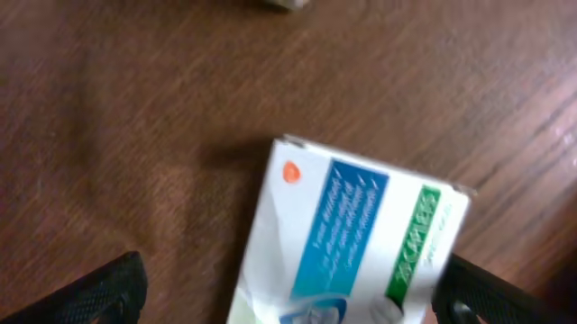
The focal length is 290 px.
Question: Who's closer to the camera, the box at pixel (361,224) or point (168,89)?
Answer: box at pixel (361,224)

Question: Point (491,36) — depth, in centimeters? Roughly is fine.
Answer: 9

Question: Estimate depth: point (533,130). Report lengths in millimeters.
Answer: 89

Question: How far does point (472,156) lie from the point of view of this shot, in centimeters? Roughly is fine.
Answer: 9

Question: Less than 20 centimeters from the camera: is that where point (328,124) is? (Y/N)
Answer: Y

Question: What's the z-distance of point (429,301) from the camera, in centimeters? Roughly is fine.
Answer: 7

